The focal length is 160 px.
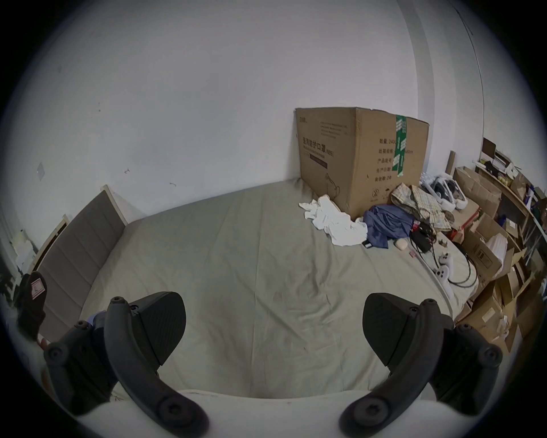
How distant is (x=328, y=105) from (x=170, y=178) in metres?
1.22

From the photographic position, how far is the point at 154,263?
619 mm

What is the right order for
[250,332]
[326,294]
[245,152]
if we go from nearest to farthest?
[250,332] → [326,294] → [245,152]

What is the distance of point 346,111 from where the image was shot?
18.25 inches

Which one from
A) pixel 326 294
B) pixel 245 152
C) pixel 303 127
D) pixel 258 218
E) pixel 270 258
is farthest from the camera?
pixel 245 152

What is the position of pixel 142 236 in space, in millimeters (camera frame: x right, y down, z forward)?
(-842, 107, 822)

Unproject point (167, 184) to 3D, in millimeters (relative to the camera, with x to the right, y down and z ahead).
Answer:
(-750, -251, 982)

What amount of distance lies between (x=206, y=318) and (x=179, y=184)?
93.0cm

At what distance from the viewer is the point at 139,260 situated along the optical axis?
642 millimetres

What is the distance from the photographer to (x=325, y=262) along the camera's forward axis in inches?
21.48

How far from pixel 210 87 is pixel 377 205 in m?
1.13

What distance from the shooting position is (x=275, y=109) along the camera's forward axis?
880 mm

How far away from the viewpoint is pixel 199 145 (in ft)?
2.96

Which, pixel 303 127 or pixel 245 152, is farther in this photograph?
pixel 245 152

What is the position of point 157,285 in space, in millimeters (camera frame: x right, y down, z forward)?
(-475, 268, 520)

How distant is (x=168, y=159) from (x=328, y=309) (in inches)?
46.80

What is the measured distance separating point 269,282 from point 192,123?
98.8cm

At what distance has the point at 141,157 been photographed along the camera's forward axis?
0.82 meters

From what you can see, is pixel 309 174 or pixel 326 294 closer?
pixel 326 294

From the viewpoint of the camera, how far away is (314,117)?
70.3 centimetres

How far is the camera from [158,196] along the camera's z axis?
100.8 centimetres

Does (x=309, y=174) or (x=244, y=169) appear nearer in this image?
(x=309, y=174)

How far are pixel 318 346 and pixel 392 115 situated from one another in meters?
0.82
